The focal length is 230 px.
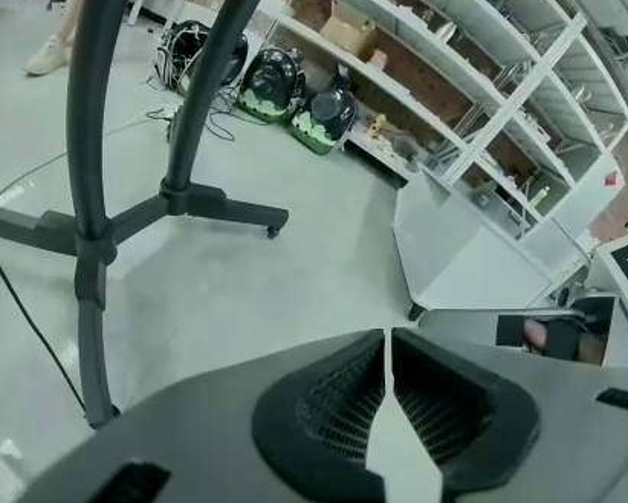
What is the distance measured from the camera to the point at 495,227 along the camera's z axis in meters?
0.525

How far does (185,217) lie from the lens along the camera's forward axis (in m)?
0.624

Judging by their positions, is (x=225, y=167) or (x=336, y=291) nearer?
(x=336, y=291)

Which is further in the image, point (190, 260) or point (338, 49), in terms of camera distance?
point (338, 49)

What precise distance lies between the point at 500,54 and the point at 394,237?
1825 mm

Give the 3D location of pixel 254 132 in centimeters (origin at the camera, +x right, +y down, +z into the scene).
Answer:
(-34.2, -61.5, 117.2)

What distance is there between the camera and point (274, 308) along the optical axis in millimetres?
575

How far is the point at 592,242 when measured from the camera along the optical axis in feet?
4.586

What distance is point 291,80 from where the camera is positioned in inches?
44.36

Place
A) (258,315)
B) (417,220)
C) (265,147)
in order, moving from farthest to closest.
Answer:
(265,147)
(417,220)
(258,315)

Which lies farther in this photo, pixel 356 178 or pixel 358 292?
pixel 356 178

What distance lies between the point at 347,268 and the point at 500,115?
58.21 inches

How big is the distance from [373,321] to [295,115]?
1242 mm

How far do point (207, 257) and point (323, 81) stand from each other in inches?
54.06

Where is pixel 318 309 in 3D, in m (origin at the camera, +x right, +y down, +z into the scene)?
(0.009, 0.155, 0.629)

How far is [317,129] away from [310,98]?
211 mm

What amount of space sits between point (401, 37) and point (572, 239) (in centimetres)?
256.6

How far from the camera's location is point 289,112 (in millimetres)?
1313

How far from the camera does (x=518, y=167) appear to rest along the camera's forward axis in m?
1.653

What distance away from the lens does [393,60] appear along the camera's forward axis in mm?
1545

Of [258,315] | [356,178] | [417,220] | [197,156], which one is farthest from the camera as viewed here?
[356,178]

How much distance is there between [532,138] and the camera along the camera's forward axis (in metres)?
1.055

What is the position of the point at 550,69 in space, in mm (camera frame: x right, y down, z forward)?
(1486, -1222, 720)
